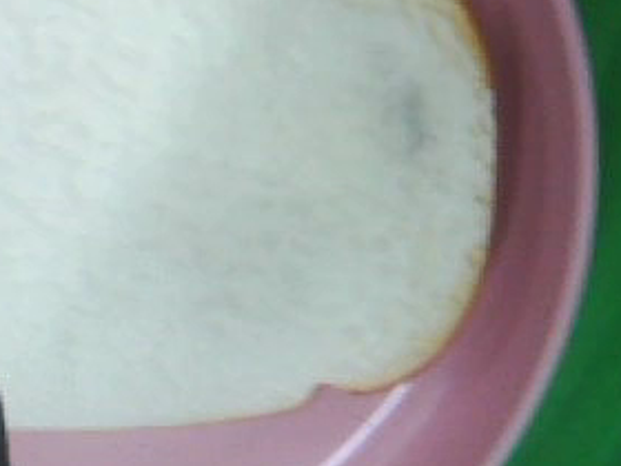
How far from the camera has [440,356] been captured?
221 millimetres

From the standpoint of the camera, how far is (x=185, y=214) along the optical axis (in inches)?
8.15

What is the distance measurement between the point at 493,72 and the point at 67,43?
0.08 meters

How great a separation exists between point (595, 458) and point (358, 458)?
2.34 inches

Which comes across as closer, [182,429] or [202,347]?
[202,347]

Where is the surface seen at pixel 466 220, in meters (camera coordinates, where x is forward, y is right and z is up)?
(0.213, 0.030, 0.002)

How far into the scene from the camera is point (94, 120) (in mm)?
202

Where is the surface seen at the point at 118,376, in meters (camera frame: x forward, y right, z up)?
(0.214, -0.036, -0.027)

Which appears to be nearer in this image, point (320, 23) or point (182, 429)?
point (320, 23)

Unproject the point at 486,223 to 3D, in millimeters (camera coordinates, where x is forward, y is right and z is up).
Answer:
(214, 34, 2)

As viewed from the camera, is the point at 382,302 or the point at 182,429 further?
the point at 182,429

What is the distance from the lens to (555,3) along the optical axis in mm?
197

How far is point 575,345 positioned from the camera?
0.822 ft

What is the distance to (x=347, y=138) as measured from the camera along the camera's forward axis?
206mm

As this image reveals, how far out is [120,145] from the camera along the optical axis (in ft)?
0.67

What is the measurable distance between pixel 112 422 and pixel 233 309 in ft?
0.10

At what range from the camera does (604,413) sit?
255mm

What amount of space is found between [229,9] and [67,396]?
78 millimetres

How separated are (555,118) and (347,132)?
40 millimetres

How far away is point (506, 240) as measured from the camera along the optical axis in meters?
0.23

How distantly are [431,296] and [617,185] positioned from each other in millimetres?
56
